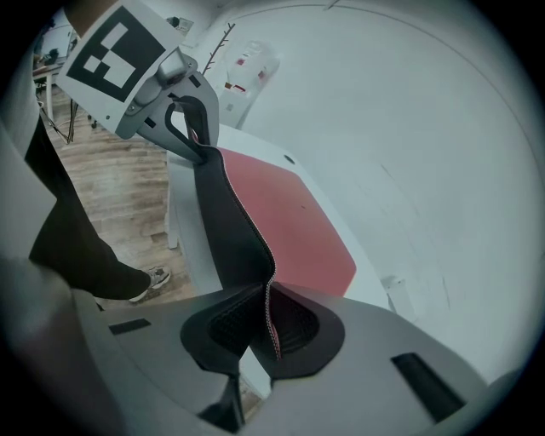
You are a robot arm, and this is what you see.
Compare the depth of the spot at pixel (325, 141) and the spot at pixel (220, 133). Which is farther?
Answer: The spot at pixel (325, 141) is more distant.
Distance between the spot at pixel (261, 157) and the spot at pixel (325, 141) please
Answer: approx 47.6 cm
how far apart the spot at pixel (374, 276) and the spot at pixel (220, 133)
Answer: ~75.8 cm
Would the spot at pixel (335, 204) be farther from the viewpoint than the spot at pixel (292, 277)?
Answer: Yes
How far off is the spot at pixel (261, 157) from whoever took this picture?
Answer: The depth is 39.7 cm.
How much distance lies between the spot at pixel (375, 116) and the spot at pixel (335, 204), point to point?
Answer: Approximately 52.7 cm.
